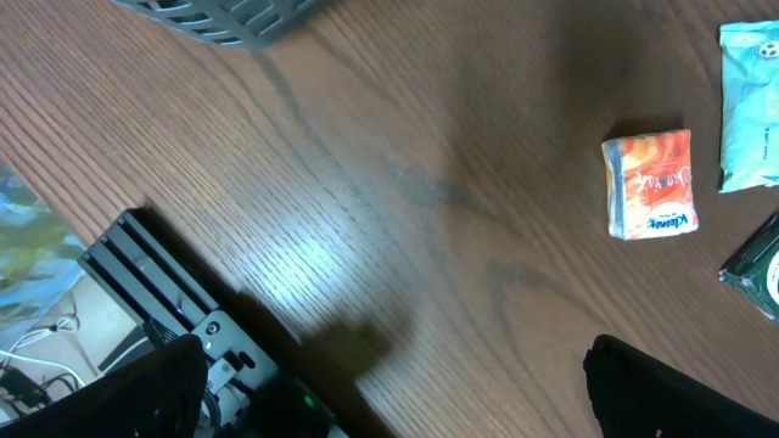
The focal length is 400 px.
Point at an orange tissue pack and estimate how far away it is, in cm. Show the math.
Position in the image: (648, 158)
Edge pixels: (644, 135), (654, 236)
Size in pixels = sqrt((654 - 644)^2 + (236 - 135)^2) = 101 px
Actual size: about 7.1 cm
Distance from the camera = focal length * actual size / size in pixels = 400 * 7.1 / 101 = 28.1 cm
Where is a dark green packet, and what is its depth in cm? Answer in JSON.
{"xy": [750, 268], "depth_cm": 28.7}
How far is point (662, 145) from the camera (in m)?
0.268
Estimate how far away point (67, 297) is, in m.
0.332
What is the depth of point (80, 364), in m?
0.335
